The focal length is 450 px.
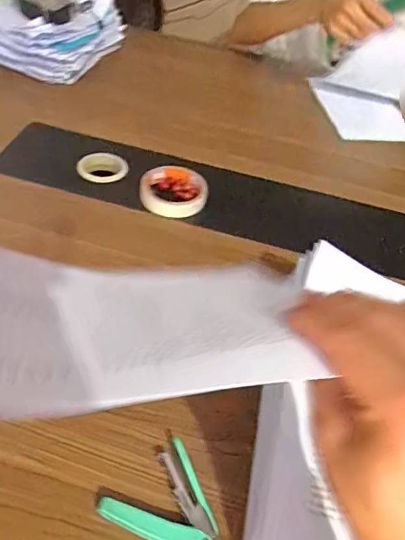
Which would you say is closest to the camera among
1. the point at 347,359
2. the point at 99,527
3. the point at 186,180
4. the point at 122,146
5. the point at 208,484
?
the point at 347,359

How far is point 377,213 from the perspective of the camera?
70.6 cm

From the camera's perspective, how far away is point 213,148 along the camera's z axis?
0.744 meters

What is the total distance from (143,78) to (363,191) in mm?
430

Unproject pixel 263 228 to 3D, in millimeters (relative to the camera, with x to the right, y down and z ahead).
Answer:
(94, -61, 742)

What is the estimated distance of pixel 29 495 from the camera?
0.341 meters

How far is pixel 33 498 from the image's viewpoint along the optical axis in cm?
33.9

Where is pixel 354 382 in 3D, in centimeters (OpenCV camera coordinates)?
(6.9, 5.2, 20.8)

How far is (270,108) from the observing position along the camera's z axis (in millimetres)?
830

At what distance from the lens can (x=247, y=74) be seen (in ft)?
2.939

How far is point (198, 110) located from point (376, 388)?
689mm

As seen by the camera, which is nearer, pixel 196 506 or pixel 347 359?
pixel 347 359

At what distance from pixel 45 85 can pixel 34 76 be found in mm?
23

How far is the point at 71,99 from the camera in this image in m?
0.783

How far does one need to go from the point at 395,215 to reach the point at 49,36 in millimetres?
602

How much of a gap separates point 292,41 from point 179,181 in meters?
0.599

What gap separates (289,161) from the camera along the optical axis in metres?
0.750

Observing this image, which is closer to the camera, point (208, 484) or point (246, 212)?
point (208, 484)

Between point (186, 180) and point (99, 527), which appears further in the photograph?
point (186, 180)

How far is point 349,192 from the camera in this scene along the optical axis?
72.3 centimetres

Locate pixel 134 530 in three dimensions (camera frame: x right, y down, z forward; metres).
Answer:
(-0.053, 0.205, 0.326)

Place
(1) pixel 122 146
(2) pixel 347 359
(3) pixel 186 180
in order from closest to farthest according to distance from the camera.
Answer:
(2) pixel 347 359 < (3) pixel 186 180 < (1) pixel 122 146

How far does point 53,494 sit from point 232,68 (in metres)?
0.804
